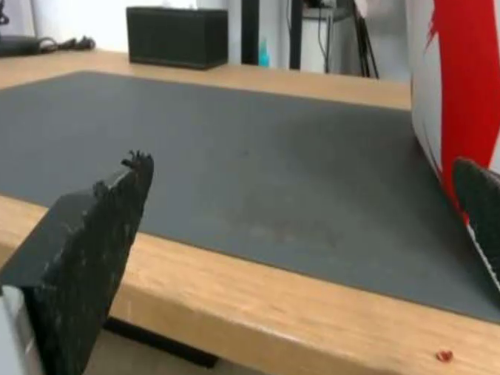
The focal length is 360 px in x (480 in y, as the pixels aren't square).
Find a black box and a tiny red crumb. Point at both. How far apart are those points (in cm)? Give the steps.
Black box: pixel (166, 35), depth ~ 80.4 cm
Tiny red crumb: pixel (444, 356), depth ~ 19.9 cm
Gap in the image plane ~ 44.6 cm
Depth gap = 80.4 - 19.9 = 60.5 cm
Straight-line distance = sqrt(gap in the image plane**2 + depth gap**2) = sqrt(44.6**2 + 60.5**2) = 75.2 cm
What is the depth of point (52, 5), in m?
1.042
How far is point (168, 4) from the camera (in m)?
0.929
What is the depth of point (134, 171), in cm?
11.1
